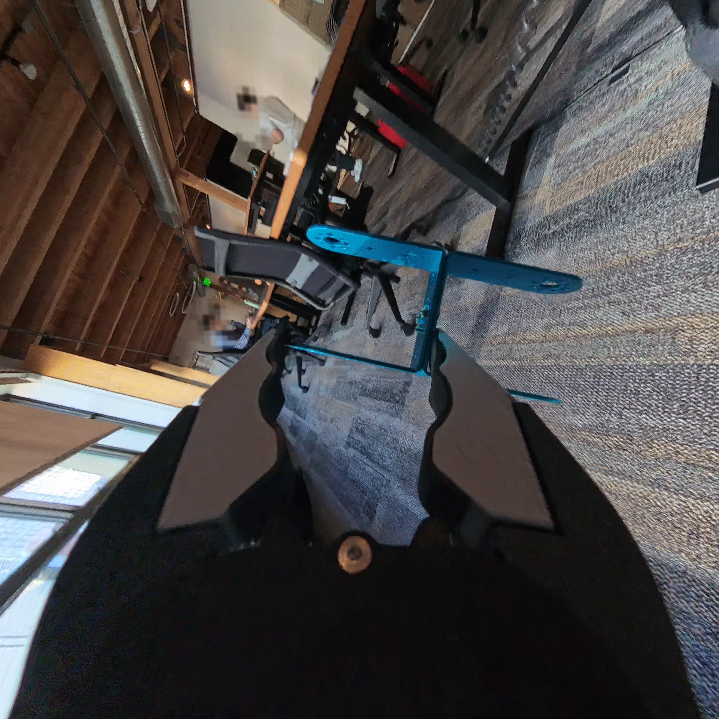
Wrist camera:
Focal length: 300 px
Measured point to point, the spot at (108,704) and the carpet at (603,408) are 832mm apart.
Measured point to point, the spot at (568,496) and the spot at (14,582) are 1964mm apart.
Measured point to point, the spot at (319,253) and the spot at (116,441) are 3197mm apart.
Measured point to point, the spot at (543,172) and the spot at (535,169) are 62mm apart.
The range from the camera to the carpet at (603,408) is 651mm.
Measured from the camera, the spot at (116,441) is 3053mm away.
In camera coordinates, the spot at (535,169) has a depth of 1088mm.
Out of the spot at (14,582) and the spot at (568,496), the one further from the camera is the spot at (14,582).
